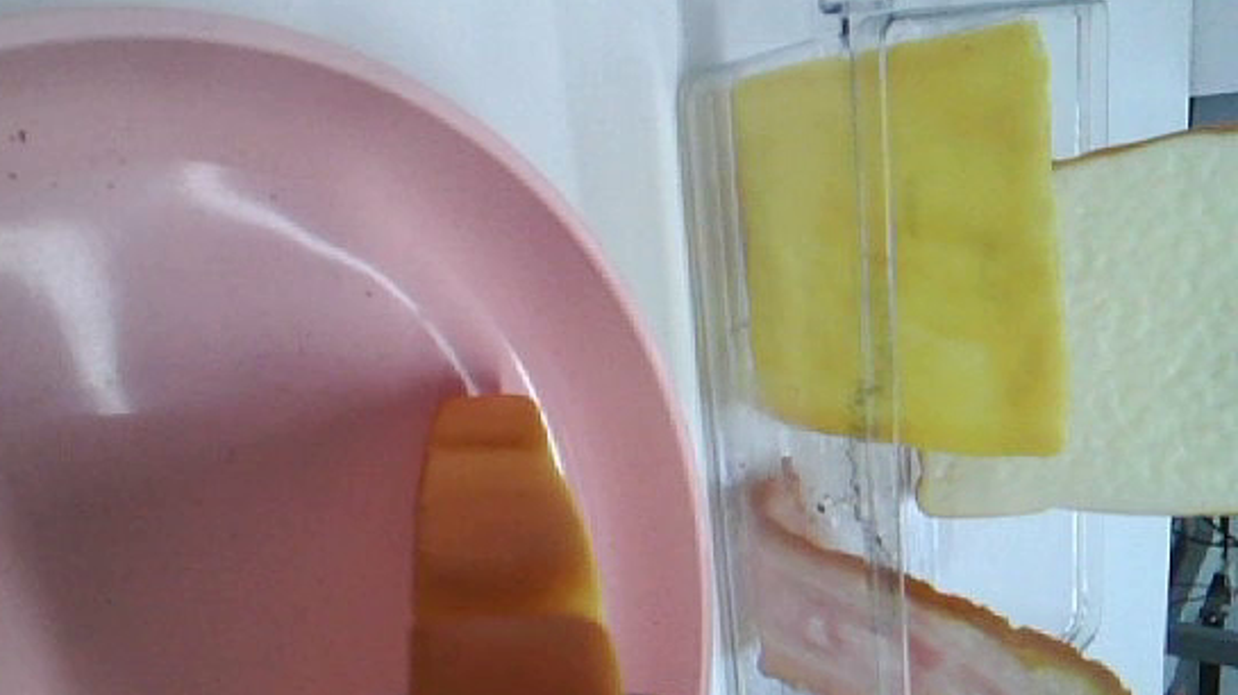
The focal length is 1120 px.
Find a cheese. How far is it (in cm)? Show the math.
Position in the image: (962, 373)
Endpoints: (888, 51), (912, 443)
Span in pixels = sqrt((912 - 888)**2 + (443 - 51)**2) = 393 px
Actual span ~ 7.9 cm
Distance = focal length * actual span / span in pixels = 1120 * 7.9 / 393 = 22.5 cm
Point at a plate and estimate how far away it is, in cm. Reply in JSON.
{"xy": [144, 282], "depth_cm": 16.2}
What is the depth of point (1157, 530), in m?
0.591
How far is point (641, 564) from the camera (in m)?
0.226
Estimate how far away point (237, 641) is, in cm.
18.2
